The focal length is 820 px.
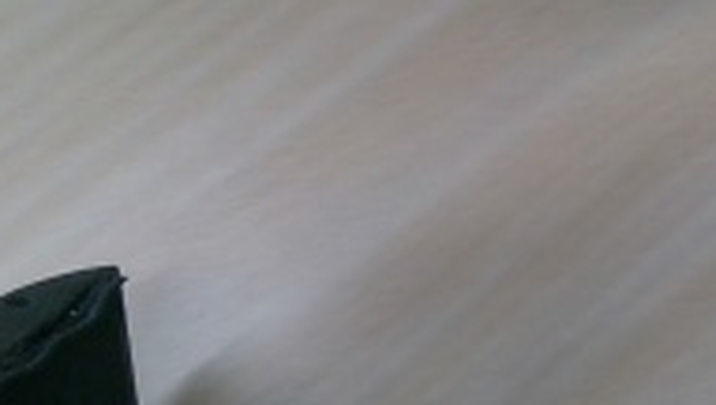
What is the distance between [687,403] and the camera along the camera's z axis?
94mm

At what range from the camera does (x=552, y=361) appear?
0.322ft

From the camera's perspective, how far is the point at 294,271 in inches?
4.28

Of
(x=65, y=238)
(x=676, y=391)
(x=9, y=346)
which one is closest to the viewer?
(x=9, y=346)

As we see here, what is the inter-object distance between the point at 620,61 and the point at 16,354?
8.8cm

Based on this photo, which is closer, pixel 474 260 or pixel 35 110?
pixel 474 260

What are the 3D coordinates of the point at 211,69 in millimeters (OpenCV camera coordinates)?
(-21, -20, 126)

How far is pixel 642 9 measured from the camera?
0.400ft

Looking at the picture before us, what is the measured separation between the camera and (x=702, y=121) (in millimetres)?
111

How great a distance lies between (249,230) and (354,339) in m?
0.022

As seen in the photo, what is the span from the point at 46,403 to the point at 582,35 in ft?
0.290

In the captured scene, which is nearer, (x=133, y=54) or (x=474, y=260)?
(x=474, y=260)

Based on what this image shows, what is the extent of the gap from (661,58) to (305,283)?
0.202 feet

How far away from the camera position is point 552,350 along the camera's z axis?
0.099m

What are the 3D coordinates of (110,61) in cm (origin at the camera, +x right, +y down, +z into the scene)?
(-3.7, -2.1, 12.9)

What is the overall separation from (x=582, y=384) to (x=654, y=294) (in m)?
0.015

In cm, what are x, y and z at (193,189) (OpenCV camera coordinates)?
(-2.2, -0.2, 11.7)

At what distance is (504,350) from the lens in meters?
0.100

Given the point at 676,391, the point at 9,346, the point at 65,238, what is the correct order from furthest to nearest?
the point at 65,238, the point at 676,391, the point at 9,346

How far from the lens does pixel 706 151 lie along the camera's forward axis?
109 mm

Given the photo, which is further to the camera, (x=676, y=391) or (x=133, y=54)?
(x=133, y=54)

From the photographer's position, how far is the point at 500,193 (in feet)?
0.362

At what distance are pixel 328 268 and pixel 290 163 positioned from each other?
0.017 metres
